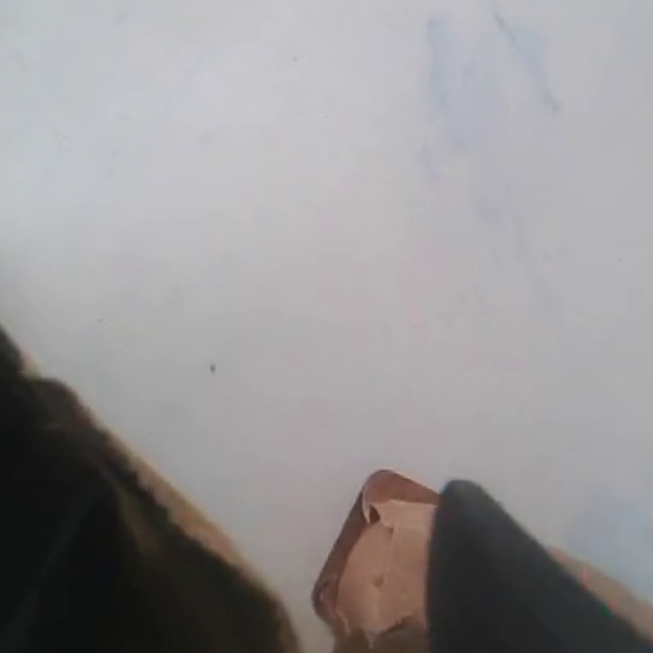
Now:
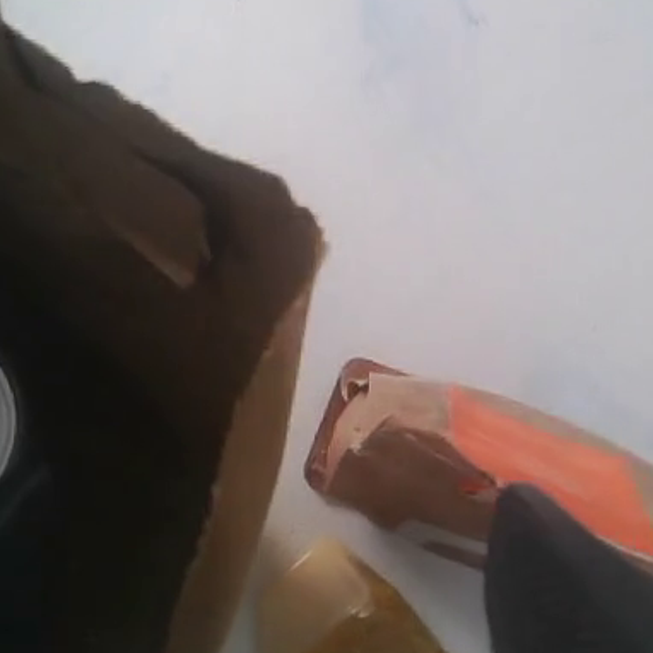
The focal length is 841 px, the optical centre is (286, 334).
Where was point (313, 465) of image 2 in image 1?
[322, 596]
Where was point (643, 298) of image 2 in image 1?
out of view
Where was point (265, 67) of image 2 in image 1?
[309, 135]
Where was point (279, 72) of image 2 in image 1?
[324, 142]
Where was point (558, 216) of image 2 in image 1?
[623, 328]
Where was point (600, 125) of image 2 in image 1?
out of view
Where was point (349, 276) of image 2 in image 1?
[380, 374]
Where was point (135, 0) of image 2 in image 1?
[176, 52]
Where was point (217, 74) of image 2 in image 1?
[256, 138]
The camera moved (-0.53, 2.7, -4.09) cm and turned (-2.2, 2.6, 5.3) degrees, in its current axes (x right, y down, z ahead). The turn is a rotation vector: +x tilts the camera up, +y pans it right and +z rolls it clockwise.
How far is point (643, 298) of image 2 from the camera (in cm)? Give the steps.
In image 1: out of view, so can't triangulate
Depth by eye ~ 39.4 cm
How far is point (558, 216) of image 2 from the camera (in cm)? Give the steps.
In image 1: (623, 328)
Lens distortion: small
Without the rotation = (623, 328) rotated by (2.2, -2.6, -5.3) degrees = (577, 267)
Shift in y = 267 - 216 = 51 px
Pixels from centre = 267 - 334 = -67 px
Depth = (focal length * move down - pixels from centre * move ahead) / shift = (841 * 2.7 - (-67) * (-4.09)) / 51 = (2270.7 - 274.03) / 51 = 1996.67 / 51 = 39.2 cm
